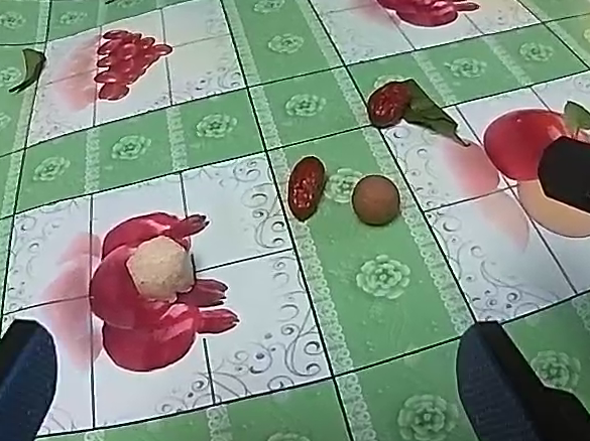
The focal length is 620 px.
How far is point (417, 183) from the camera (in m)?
0.292
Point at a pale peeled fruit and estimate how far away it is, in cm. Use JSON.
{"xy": [160, 267], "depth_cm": 25.5}
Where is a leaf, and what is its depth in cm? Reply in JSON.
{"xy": [424, 107], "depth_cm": 33.0}
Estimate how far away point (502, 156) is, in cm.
29.6
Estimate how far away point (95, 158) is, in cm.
34.3
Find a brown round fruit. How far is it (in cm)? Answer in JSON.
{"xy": [375, 201], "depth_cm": 26.6}
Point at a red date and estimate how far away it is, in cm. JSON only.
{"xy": [307, 186], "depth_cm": 28.4}
